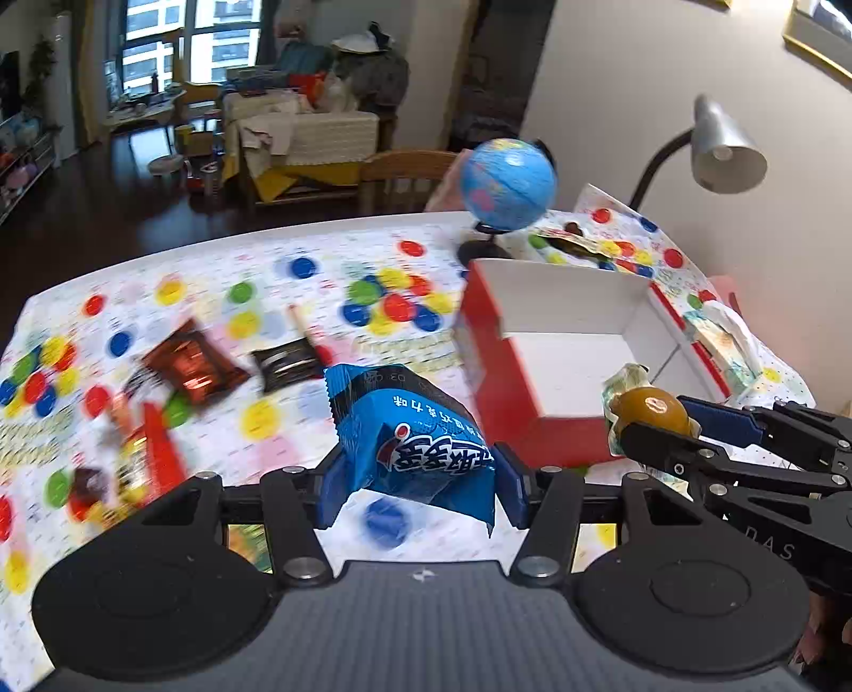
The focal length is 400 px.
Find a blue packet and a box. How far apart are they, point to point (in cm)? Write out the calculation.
Blue packet: pixel (412, 443), depth ≈ 12.6 cm
Box: pixel (539, 332), depth ≈ 53.0 cm
Difference across the image ≈ 17.4 cm
Depth difference = 53.0 - 12.6 = 40.4 cm
Straight-line distance = √(difference across the image² + depth difference²) = √(17.4² + 40.4²) = 44.0 cm
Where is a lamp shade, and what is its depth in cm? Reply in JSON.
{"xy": [729, 164], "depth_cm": 45.4}
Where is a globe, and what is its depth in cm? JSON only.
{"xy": [507, 179], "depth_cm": 48.0}
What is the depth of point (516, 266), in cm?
44.6
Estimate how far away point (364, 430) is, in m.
0.127
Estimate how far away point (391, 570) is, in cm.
6.0
